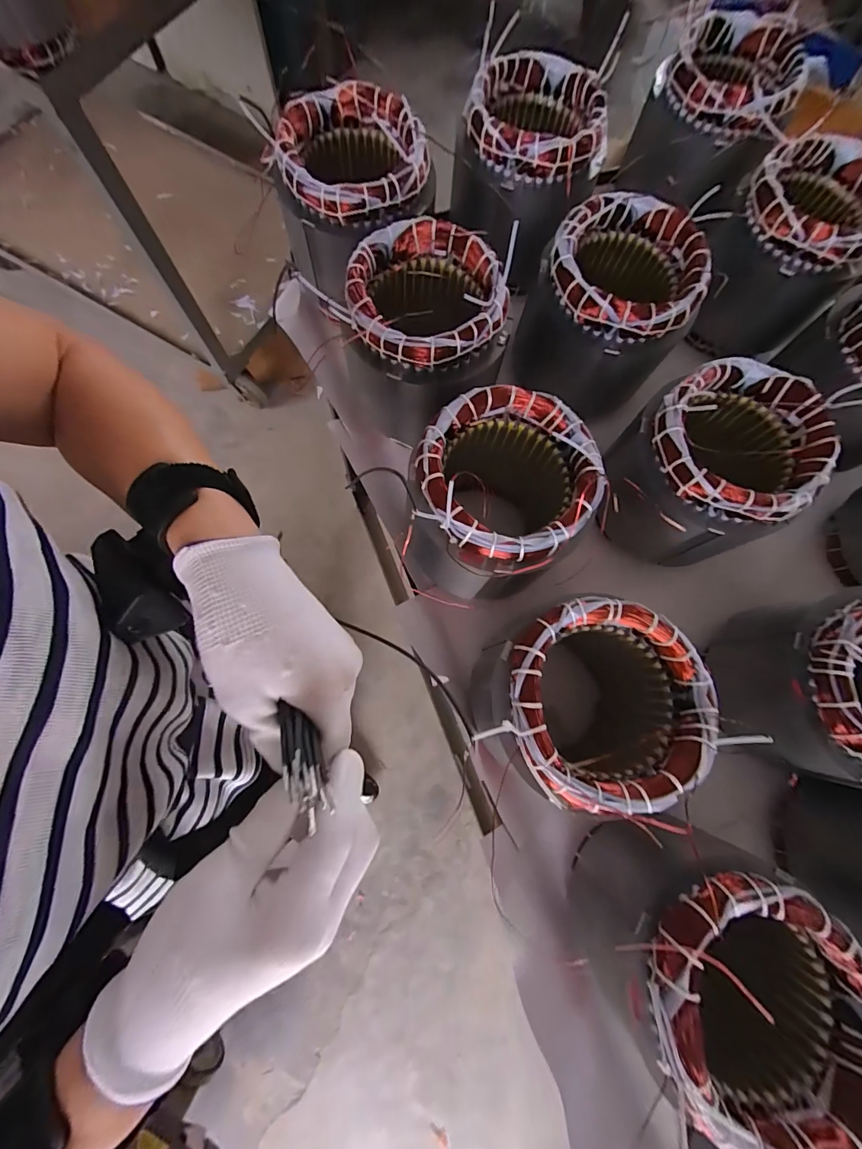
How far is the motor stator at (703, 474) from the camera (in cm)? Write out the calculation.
Opposite edges: (603, 457), (839, 457)
Physical size ≈ 22.0 cm
Size in the image = 839 - 603 = 236 px
Focal length ≈ 430 px
Distance from the camera = focal length · physical size / size in the image = 430 · 22.0 / 236 = 40.1 cm
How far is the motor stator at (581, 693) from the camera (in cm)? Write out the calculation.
Opposite edges: (472, 705), (718, 705)
Physical size ≈ 20.3 cm
Size in the image = 718 - 472 = 246 px
Distance from the camera = focal length · physical size / size in the image = 430 · 20.3 / 246 = 35.5 cm
